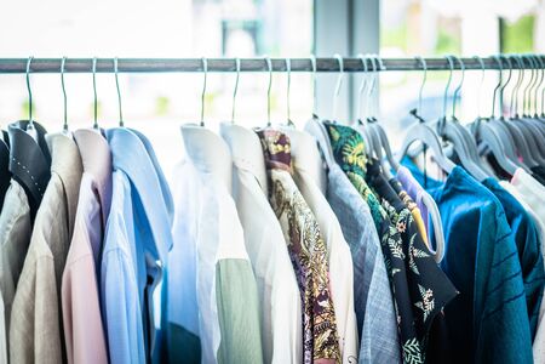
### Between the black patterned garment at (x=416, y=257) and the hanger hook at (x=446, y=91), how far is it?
0.5 m

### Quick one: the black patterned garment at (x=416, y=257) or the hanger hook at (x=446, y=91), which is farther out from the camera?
the hanger hook

